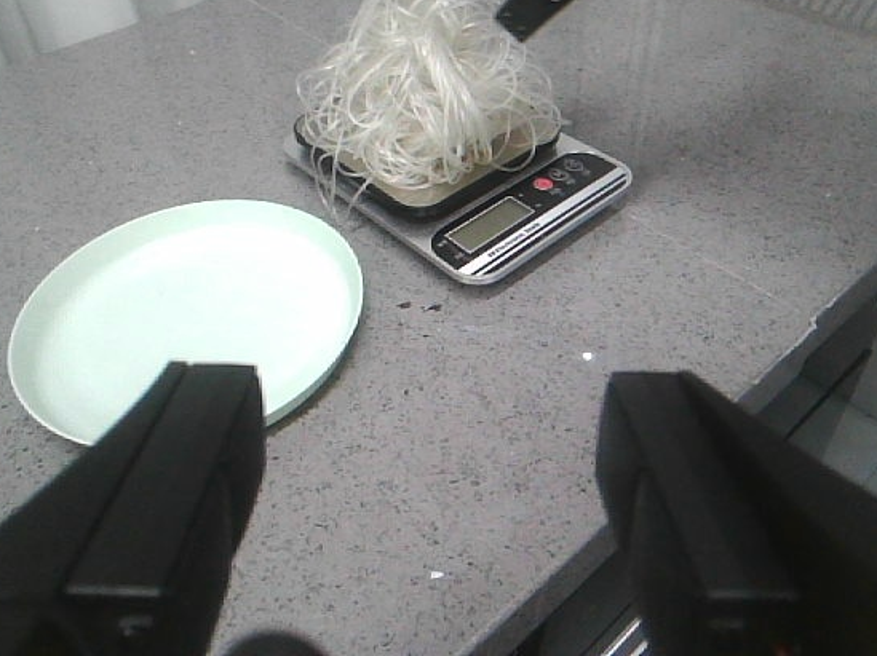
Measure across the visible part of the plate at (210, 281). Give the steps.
Actual span ≈ 18.3 cm
Opposite edges: (11, 337), (362, 299)
Span in the image = √((362 − 11)² + (337 − 299)²) = 353 px
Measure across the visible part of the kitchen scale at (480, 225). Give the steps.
Actual span ≈ 15.0 cm
Opposite edges: (392, 233), (628, 184)
Span in the image = √((628 − 392)² + (233 − 184)²) = 241 px
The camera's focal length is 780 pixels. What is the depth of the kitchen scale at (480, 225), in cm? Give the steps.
Distance = focal length × actual span / span in the image = 780 × 15.0 / 241 = 48.5 cm
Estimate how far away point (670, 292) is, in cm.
43.8
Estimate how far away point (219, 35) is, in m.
0.74
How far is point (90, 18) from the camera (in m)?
0.74
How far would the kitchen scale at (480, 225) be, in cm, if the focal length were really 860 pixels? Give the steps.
Distance = focal length × actual span / span in the image = 860 × 15.0 / 241 = 53.5 cm
